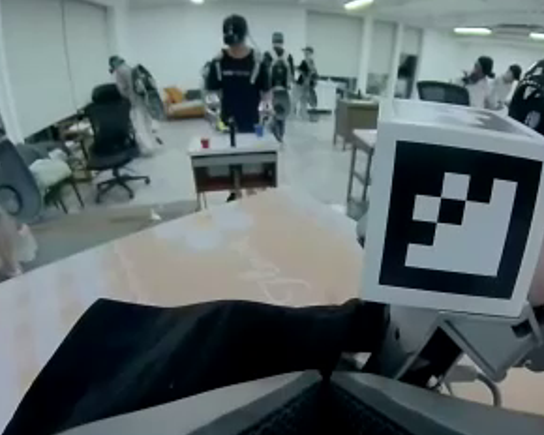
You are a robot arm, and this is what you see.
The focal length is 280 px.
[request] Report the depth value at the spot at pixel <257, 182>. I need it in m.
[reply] 2.21
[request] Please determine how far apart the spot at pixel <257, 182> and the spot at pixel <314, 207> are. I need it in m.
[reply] 1.66
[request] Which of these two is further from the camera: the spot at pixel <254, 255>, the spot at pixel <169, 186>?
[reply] spot at pixel <169, 186>
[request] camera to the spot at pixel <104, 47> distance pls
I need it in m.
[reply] 4.64
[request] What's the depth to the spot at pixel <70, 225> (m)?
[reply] 2.48
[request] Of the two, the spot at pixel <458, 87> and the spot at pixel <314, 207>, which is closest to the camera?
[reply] spot at pixel <314, 207>
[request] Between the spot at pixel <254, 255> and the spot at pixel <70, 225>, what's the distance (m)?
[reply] 2.77
